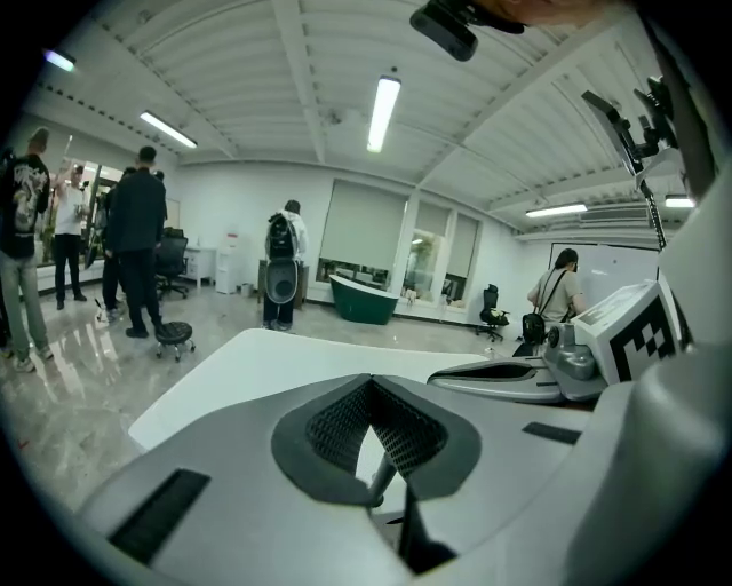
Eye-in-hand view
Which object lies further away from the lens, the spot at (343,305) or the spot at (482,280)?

I'd go with the spot at (482,280).

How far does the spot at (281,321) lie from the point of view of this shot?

Its depth is about 199 cm.

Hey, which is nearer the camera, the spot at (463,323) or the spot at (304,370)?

The spot at (304,370) is nearer the lens.

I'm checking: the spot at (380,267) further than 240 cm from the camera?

yes

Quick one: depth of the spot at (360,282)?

Close to 363 cm.

